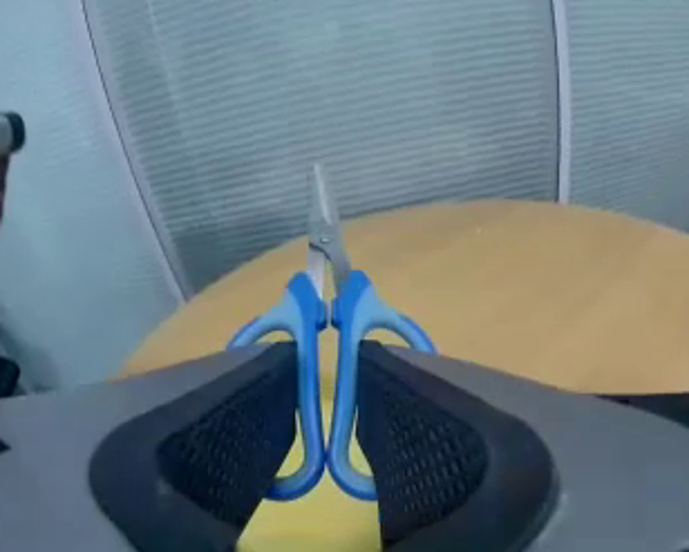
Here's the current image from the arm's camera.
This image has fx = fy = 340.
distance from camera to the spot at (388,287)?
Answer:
around 56.0 centimetres
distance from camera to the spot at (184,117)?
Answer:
around 66.9 centimetres
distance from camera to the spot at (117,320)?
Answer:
around 100.8 centimetres
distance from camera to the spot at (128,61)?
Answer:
around 57.9 centimetres
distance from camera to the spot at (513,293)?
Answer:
around 48.5 centimetres
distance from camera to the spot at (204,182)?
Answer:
around 76.4 centimetres
